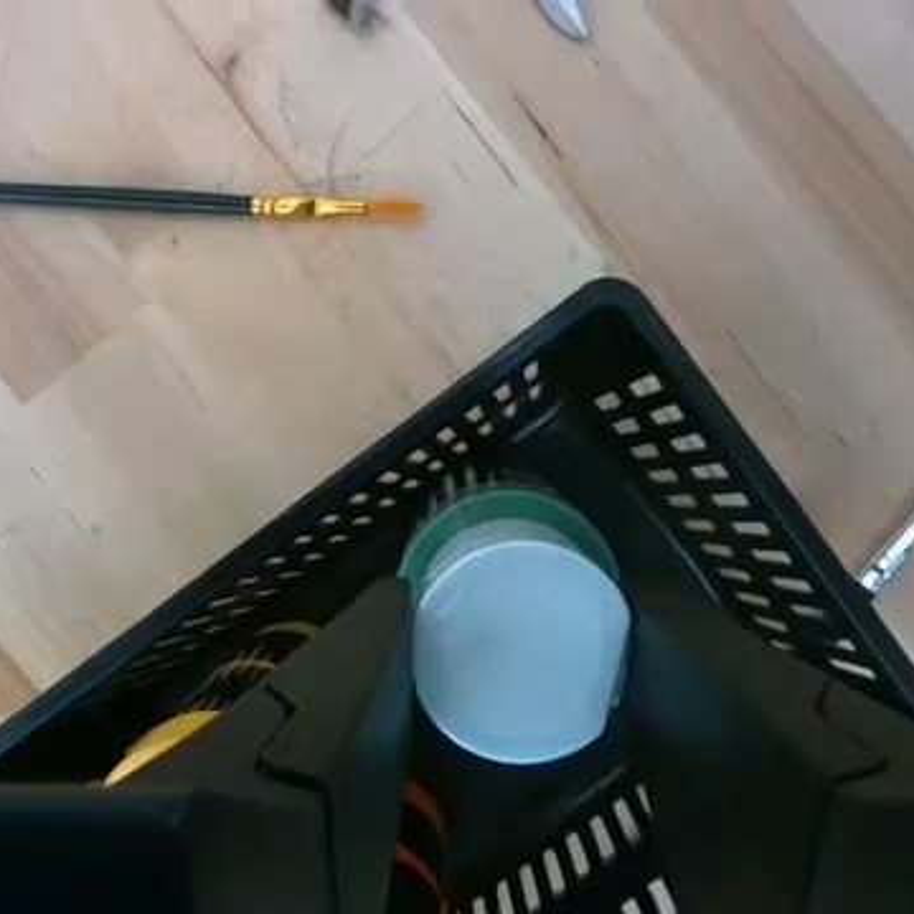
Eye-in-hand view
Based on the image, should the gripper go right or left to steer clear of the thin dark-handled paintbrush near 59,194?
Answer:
right
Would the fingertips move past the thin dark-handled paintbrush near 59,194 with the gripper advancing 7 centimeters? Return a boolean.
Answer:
False
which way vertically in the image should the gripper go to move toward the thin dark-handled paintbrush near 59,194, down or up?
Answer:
up
